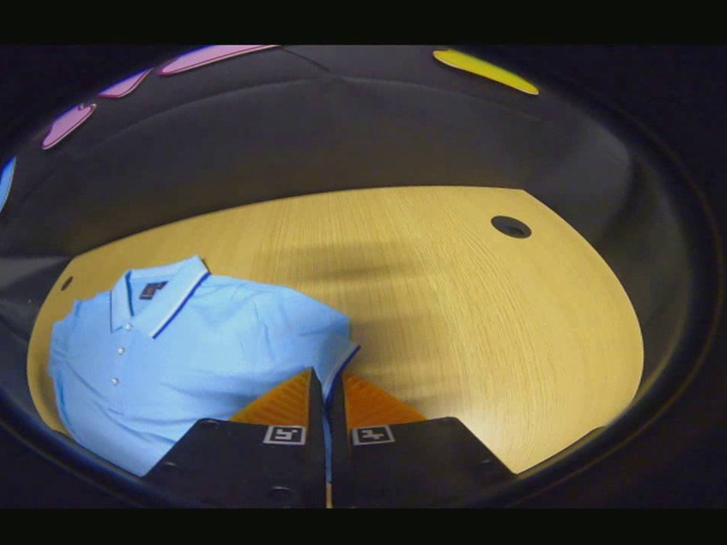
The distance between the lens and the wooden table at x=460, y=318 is 21.9 cm.
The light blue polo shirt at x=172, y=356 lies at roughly 16.8 cm from the camera.
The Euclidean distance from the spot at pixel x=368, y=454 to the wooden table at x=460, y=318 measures 18.7 cm.
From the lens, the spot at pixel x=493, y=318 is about 21.7 cm away.
